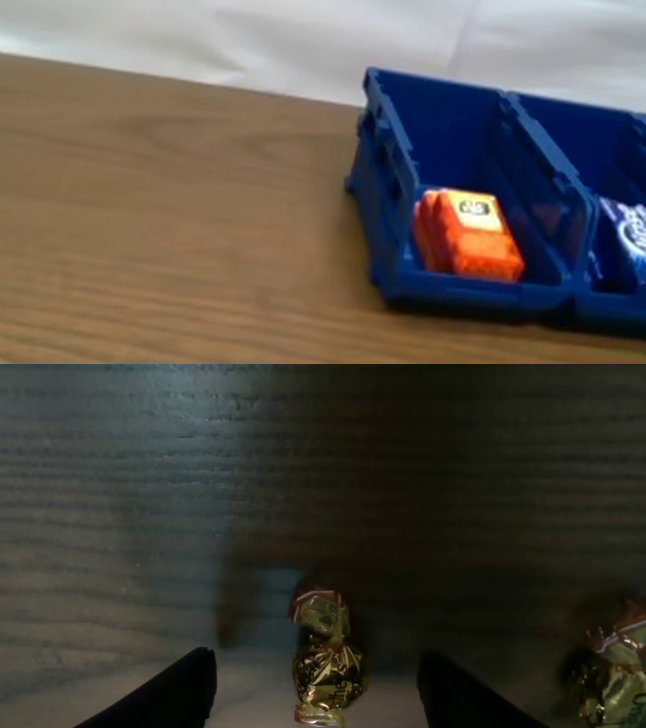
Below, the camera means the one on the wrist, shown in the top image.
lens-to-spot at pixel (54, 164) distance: 454 millimeters
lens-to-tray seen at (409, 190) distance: 388 millimeters
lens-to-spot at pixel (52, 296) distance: 351 millimeters
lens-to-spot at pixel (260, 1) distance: 573 millimeters
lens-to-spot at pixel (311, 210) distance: 477 millimeters
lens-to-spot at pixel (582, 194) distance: 387 millimeters
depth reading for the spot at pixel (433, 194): 433 millimeters
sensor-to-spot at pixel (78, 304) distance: 349 millimeters
